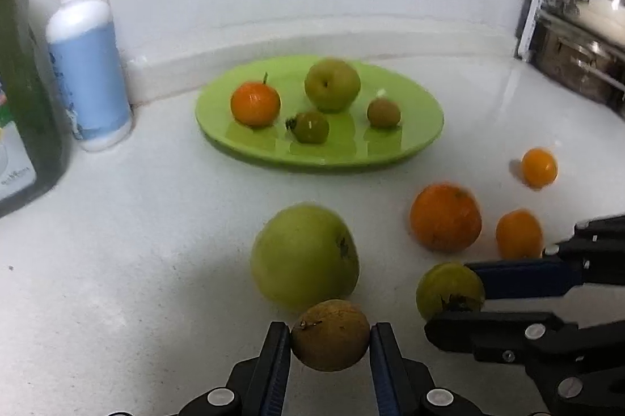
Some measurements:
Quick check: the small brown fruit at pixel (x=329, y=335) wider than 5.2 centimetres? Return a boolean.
false
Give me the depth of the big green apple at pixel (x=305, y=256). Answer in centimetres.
around 13.7 centimetres
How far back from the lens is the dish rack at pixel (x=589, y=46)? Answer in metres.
around 0.425 metres
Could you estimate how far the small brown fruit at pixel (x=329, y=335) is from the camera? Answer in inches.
around 4.4 inches
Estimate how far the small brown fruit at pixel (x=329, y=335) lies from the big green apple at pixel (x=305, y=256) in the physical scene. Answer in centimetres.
around 3.7 centimetres
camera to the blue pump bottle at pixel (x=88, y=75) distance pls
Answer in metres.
around 0.200 metres
